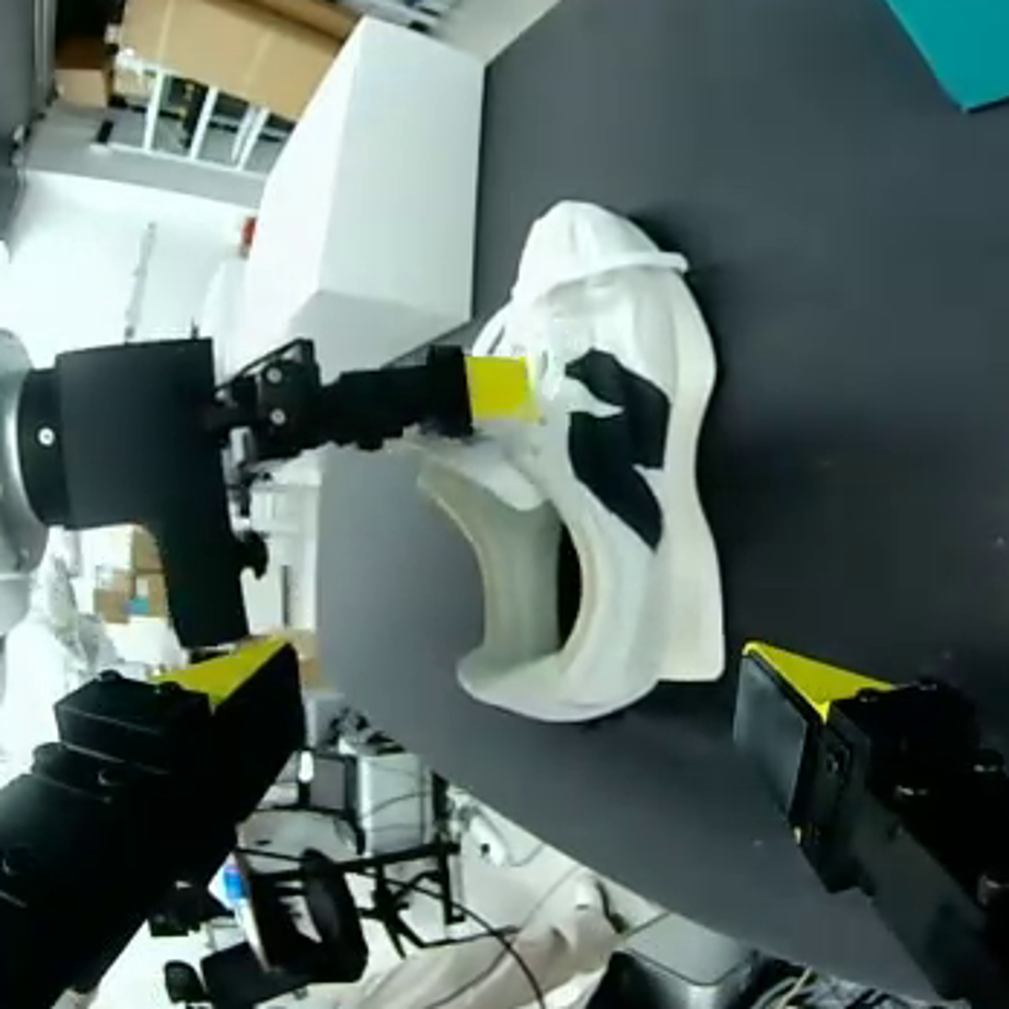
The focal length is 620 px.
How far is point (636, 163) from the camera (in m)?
0.371
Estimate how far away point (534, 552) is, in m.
0.316
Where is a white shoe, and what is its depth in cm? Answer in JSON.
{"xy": [607, 326], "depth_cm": 30.0}
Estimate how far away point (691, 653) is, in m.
0.279
